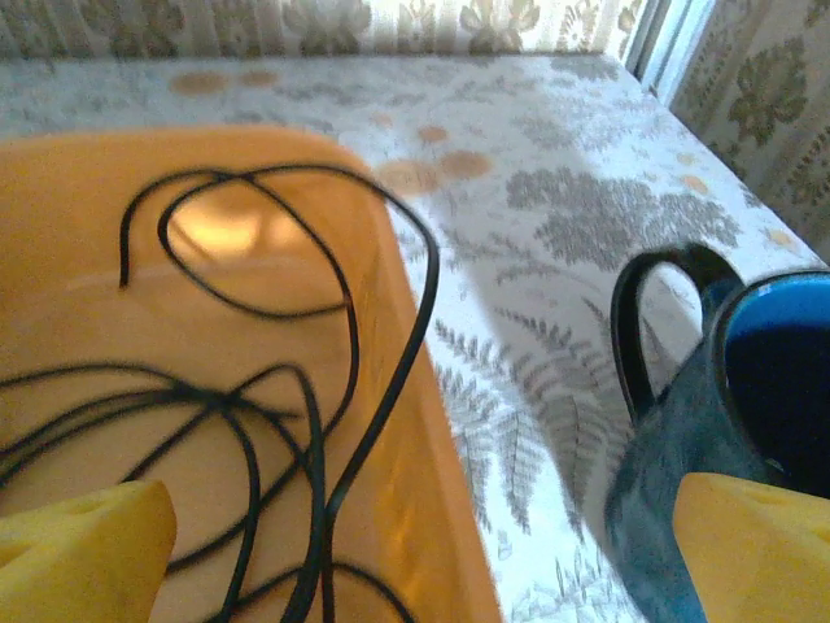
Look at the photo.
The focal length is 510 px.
From the camera, how far is the orange tray @ x=428, y=518 in cm? Return JSON. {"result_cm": 11.5}
Sideways, where's the dark blue mug @ x=726, y=428 compared to the fingertips in cm? Return JSON. Count right as positive. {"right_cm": 6.0}
Shift the hand to face the orange tray @ x=428, y=518: how much over and up or down in cm? Return JSON. Use signs: + is right and down. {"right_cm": 0.1, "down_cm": 1.9}
